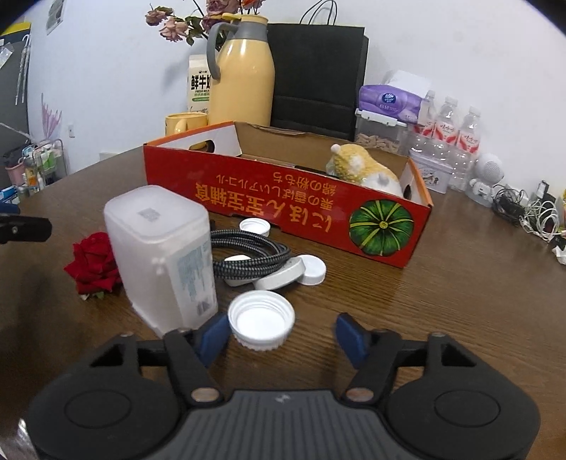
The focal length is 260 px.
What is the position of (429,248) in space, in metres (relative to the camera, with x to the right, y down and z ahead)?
(0.178, -0.009, 0.287)

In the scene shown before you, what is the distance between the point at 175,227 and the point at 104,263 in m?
0.10

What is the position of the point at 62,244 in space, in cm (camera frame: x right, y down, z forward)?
(-24.1, -1.2, 21.1)

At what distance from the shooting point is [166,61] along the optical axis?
2.253 feet

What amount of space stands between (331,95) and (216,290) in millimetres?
512

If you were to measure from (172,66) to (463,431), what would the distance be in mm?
1058

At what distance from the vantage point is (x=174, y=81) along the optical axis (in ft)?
2.37

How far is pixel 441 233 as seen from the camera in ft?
1.08

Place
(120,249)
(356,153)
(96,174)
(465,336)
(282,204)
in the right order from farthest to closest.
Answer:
(96,174) → (356,153) → (282,204) → (465,336) → (120,249)

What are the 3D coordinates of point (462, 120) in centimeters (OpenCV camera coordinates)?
(43.7, -33.3, 47.1)

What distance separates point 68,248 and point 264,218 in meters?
0.22

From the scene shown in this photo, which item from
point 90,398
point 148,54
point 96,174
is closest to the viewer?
point 90,398

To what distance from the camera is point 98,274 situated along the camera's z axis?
0.16 m

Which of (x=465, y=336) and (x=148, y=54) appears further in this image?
(x=148, y=54)

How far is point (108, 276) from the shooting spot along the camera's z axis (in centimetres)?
16.7

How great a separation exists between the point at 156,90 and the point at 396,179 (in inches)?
36.90

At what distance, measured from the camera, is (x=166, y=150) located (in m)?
0.26

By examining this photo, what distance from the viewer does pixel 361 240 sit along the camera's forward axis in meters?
0.24

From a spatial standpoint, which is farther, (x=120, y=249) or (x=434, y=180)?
(x=434, y=180)

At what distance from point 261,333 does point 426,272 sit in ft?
0.63

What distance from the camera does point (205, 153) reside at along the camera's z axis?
245mm

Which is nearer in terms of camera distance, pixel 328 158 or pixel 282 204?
pixel 282 204

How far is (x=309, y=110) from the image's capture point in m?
0.54
